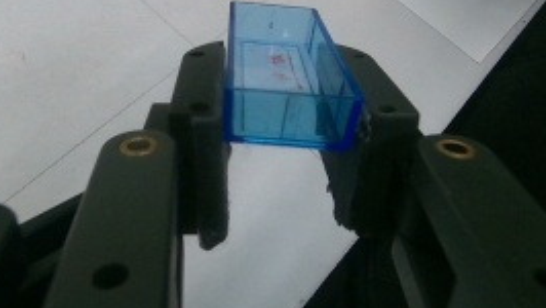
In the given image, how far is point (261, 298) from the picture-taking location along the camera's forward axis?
0.170 metres

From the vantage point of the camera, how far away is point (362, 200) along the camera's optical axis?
95mm

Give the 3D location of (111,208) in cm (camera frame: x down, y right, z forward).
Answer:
(0.8, -2.4, 6.4)

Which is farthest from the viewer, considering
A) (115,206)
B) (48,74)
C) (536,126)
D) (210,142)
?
(536,126)

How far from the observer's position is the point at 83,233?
60 millimetres

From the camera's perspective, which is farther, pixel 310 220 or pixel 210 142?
pixel 310 220

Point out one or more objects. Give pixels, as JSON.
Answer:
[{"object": "clear blue cap", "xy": [290, 79]}]

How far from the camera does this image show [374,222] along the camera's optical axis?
97mm

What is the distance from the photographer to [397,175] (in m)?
0.093

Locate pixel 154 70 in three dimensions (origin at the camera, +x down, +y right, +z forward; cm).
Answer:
(-3.8, -5.4, 19.7)

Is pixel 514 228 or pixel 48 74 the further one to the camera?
pixel 48 74

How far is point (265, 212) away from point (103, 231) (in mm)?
125

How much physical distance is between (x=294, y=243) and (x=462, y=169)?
11.1cm

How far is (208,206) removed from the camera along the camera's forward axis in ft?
0.297

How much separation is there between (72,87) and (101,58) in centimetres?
1.9

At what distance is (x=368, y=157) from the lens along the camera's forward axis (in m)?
0.091

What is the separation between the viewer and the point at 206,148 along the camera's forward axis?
0.085 metres
